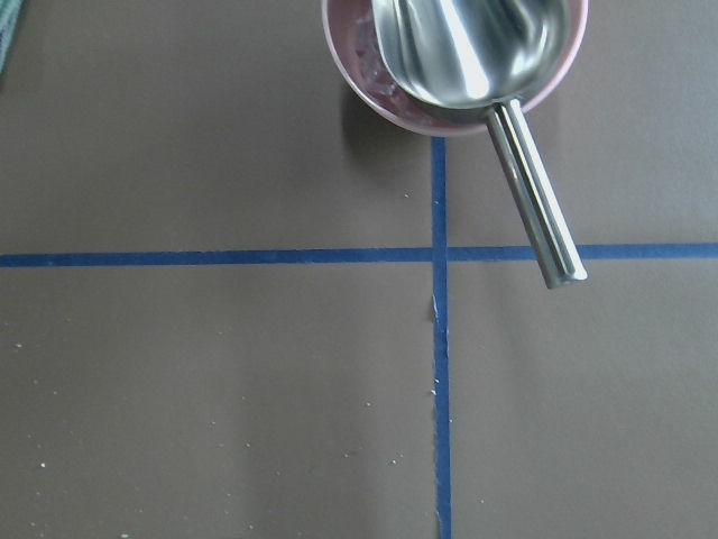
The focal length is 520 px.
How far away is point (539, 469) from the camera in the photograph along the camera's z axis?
35.4cm

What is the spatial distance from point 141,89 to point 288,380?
0.240 m

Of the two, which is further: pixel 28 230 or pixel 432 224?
pixel 28 230

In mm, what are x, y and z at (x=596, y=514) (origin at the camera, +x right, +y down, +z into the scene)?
(159, 167, 350)

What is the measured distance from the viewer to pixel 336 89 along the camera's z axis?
372mm

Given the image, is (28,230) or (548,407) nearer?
(548,407)

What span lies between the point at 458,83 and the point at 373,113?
0.340 ft

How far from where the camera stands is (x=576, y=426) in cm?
35.2

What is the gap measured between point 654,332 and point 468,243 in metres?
0.138

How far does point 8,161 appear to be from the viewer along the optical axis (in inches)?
15.47

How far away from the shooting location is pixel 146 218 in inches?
15.05

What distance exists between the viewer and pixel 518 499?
0.355 metres

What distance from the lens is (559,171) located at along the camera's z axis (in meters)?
0.357

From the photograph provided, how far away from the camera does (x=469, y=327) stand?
1.181ft

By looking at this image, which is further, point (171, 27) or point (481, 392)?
point (171, 27)

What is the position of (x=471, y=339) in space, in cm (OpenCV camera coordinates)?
(7.7, 5.0, 36.0)

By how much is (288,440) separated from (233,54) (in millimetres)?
282

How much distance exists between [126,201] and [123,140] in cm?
4.5

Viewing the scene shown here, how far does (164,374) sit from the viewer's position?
37.9cm

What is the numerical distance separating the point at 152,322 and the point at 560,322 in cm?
29.1

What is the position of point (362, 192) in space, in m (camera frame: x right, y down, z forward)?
(0.002, -0.053, 0.369)
